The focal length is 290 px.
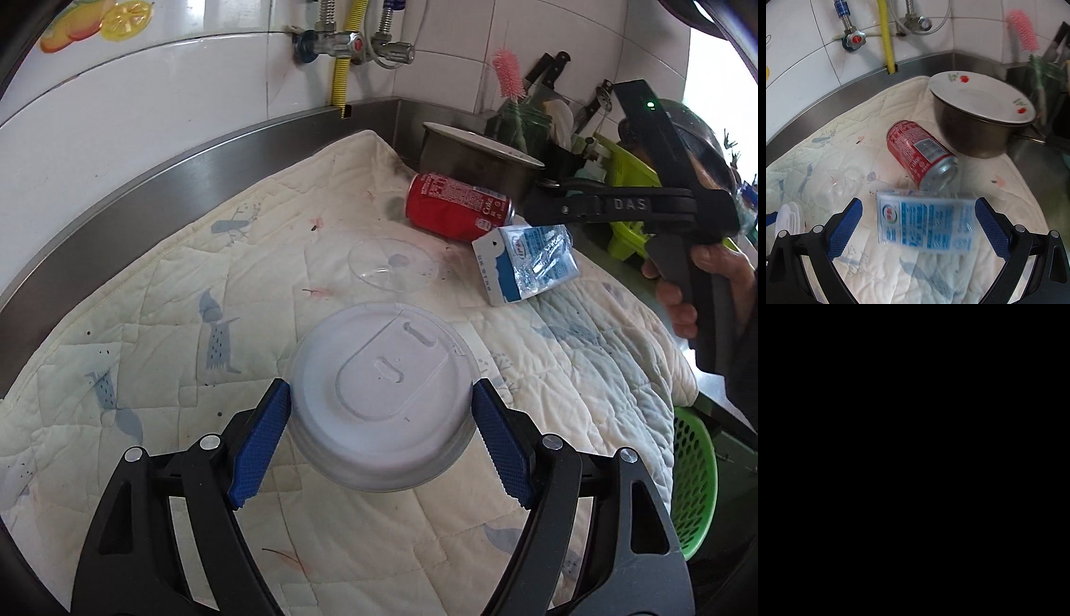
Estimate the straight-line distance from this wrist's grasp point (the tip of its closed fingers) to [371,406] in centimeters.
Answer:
2.3

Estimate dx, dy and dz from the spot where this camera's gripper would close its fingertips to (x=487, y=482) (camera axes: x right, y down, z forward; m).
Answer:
(0.066, 0.074, 0.018)

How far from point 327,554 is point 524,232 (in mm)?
279

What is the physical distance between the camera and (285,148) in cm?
27.2

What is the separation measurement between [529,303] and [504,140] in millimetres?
374

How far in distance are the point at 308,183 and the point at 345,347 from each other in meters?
0.263

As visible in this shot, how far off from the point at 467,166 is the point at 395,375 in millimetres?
304

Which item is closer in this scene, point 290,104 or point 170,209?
point 170,209

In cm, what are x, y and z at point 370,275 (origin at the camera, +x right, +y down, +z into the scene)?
(-1.0, -2.9, 26.5)

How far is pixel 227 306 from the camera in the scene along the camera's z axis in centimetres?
22.0

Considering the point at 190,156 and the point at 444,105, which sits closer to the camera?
the point at 190,156

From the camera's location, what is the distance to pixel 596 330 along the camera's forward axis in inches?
9.67

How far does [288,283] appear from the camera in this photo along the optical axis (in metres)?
0.246

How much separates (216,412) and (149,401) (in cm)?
5.8

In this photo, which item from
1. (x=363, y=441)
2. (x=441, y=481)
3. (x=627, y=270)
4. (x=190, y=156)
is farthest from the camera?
(x=627, y=270)

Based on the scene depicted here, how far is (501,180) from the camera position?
320 millimetres

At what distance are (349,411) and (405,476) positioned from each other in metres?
0.034

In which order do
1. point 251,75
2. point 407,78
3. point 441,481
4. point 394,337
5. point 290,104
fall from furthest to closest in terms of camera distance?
1. point 407,78
2. point 290,104
3. point 251,75
4. point 441,481
5. point 394,337

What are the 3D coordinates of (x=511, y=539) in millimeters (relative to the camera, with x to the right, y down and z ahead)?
(78, 141, 122)

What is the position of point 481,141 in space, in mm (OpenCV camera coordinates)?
(167, -277, 415)

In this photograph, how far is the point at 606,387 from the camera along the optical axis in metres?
0.198

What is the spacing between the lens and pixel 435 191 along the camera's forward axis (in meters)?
0.276

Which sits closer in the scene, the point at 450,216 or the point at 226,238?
the point at 226,238

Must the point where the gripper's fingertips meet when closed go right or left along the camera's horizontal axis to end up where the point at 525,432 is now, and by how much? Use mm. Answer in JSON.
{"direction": "right", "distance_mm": 45}

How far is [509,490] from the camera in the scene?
7.1cm

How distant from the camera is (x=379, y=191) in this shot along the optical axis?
38.3 cm

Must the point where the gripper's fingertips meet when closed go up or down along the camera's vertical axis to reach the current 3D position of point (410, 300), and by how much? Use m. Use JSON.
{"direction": "up", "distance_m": 0.041}
